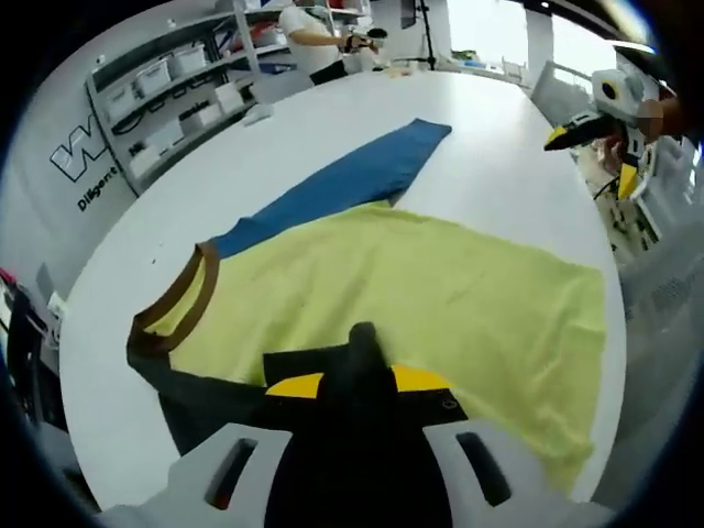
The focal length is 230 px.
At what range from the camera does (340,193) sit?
0.861 feet

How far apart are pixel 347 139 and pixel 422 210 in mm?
244

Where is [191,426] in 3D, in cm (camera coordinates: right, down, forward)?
(-10.7, 10.6, 9.5)

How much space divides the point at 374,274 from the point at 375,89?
2.819ft

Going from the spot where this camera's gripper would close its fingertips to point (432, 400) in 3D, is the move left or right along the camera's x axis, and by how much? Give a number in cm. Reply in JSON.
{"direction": "right", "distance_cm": 3.1}

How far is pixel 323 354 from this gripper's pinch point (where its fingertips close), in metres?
0.021

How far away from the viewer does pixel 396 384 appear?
0.089m

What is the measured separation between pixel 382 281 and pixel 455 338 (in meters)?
0.071

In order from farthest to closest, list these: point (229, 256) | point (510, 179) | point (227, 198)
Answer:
point (227, 198) > point (510, 179) > point (229, 256)

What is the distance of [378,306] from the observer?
167mm

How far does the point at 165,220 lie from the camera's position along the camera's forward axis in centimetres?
33.5

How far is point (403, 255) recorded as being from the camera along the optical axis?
19.3cm

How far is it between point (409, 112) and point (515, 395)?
0.560 m

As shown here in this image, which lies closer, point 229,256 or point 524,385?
point 524,385

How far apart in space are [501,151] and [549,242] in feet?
0.682

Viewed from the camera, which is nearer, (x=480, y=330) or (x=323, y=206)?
(x=480, y=330)

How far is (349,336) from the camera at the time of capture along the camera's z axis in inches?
5.79

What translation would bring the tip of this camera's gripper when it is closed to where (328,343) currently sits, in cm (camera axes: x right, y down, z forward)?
(-1.7, 0.5, 3.0)

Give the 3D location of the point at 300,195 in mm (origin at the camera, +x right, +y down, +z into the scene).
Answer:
(-69, -84, 275)

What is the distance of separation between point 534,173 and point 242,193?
0.445m

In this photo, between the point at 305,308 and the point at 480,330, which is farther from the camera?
the point at 305,308

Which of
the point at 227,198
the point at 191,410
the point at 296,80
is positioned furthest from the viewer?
the point at 296,80

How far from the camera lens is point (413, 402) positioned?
0.244ft

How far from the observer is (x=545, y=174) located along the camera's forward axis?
250 mm

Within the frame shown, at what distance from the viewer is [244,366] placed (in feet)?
0.483

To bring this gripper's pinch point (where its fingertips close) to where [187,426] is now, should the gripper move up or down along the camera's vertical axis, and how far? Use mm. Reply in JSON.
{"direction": "down", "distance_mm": 57}

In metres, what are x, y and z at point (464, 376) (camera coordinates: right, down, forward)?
(0.068, 0.072, 0.124)
